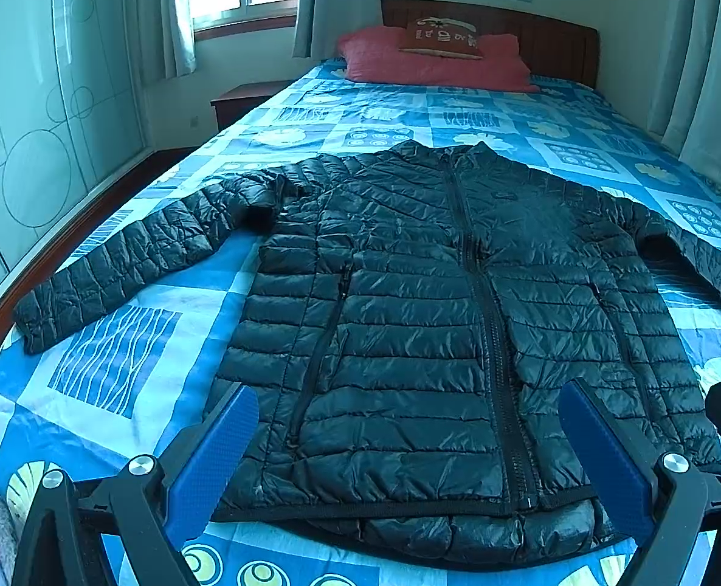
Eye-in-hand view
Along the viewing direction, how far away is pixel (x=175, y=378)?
33.5 cm.
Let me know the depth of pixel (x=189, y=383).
33.1 cm.
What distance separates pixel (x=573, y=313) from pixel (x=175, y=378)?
42.9 cm.
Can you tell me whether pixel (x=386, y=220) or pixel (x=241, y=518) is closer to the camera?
Pixel (x=241, y=518).
